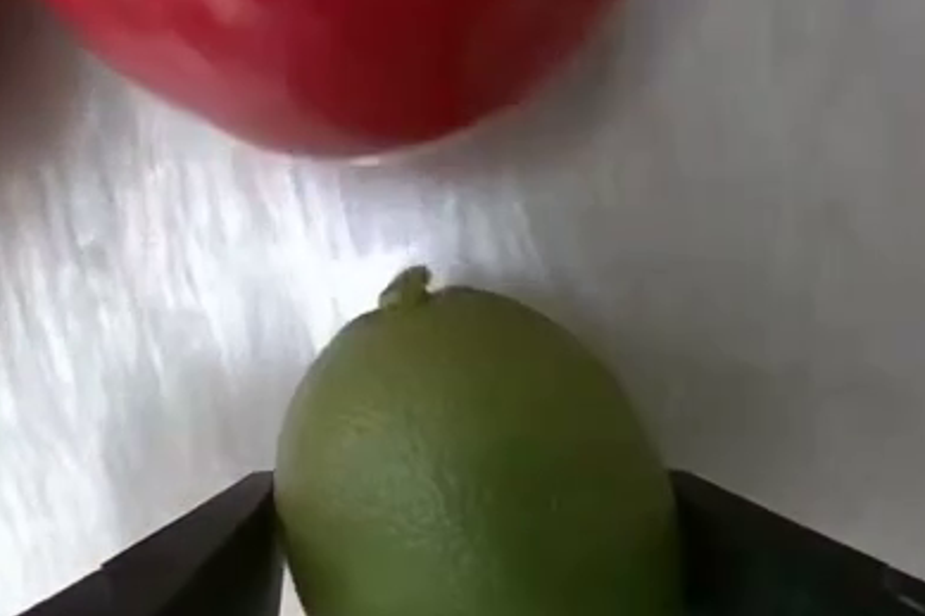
Measured from the fingertips, the green lime at pixel <476, 524> is 2.9 cm away.
